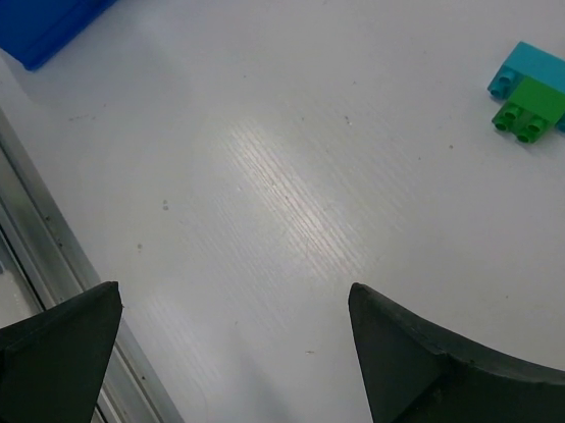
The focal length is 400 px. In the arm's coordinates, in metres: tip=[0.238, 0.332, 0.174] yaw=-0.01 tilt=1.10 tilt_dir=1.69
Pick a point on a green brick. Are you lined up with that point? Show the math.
Green brick: pixel (535, 106)
Spot straight below the gripper: (294, 311)
Offset right in the picture: about 0.160 m
Offset up in the picture: about 0.125 m
Picture right, in the arm's axes = (cos(yaw), sin(yaw)) = (cos(-0.01), sin(-0.01)) = (1.000, -0.010)
Picture up, in the arm's axes = (-sin(yaw), cos(yaw)) = (0.010, 1.000)
Move = offset right * picture right + offset up * picture up = 0.160 * (1.000, -0.010) + 0.125 * (0.010, 1.000) = (0.161, 0.123) m
Target = tip + move = (0.238, 0.332) + (0.161, 0.123) = (0.399, 0.455) m
Distance to move = sqrt(0.161^2 + 0.123^2) = 0.203 m
Lined up (within 0.02 m)? 0.203 >= 0.02, so no
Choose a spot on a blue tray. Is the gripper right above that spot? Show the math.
Blue tray: pixel (32, 30)
Spot straight below the gripper: (294, 311)
Offset right in the picture: about -0.224 m
Offset up in the picture: about 0.249 m
Picture right, in the arm's axes = (cos(yaw), sin(yaw)) = (cos(-0.01), sin(-0.01)) = (1.000, -0.010)
Picture up, in the arm's axes = (-sin(yaw), cos(yaw)) = (0.010, 1.000)
Move = offset right * picture right + offset up * picture up = -0.224 * (1.000, -0.010) + 0.249 * (0.010, 1.000) = (-0.222, 0.251) m
Target = tip + move = (0.238, 0.332) + (-0.222, 0.251) = (0.016, 0.583) m
Distance to move = sqrt((-0.222)^2 + 0.251^2) = 0.335 m
Lined up (within 0.02 m)? 0.335 >= 0.02, so no
